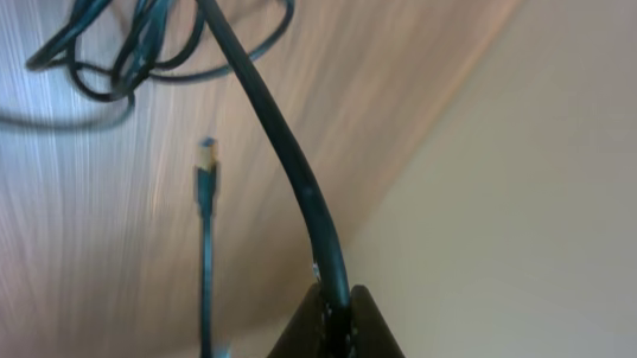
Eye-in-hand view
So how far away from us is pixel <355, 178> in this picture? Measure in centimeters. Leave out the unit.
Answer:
61.3
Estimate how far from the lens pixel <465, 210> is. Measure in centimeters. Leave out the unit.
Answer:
54.1
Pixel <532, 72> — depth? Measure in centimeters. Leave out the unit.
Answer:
44.0
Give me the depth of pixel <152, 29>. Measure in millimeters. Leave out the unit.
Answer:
301
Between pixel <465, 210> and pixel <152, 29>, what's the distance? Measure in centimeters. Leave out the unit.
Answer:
44.6
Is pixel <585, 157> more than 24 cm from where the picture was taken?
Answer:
Yes
